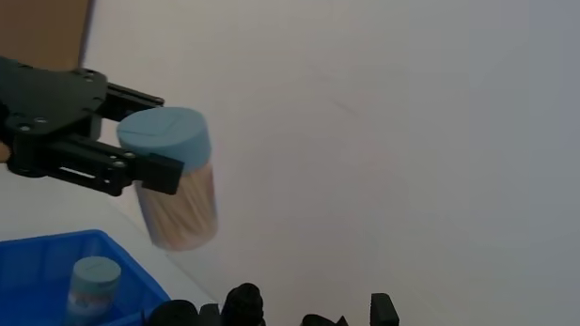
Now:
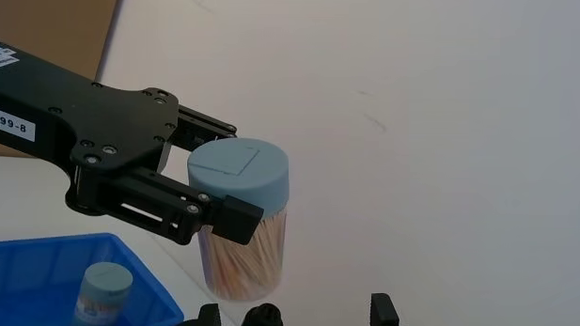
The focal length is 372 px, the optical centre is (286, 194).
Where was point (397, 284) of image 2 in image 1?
[372, 258]
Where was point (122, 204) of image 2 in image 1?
moved
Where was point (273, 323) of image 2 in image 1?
[253, 300]
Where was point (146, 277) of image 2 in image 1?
[134, 268]
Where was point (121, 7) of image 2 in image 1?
[95, 7]
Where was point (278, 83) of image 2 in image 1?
[251, 73]
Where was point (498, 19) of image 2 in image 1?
[451, 0]
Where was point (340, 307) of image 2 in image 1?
[322, 285]
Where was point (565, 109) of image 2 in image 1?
[514, 83]
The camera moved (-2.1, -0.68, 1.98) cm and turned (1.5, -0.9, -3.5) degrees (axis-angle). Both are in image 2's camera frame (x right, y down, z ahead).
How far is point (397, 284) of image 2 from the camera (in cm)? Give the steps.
In image 1: (372, 258)
Lens distortion: small
Without the rotation = (372, 258) rotated by (-1.5, 0.9, 3.5) degrees = (374, 274)
Shift in x = 374 - 397 = -23 px
Pixels from centre = 374 - 286 = 88 px
Depth = (focal length * move right - pixels from centre * move ahead) / shift = (372 * (-2.1) - 88 * 1.98) / (-23) = (-781.2 - 174.24) / (-23) = -955.44 / (-23) = 41.5 cm
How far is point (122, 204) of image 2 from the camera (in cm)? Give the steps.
In image 1: it moved, so can't triangulate
Depth: about 15.0 cm
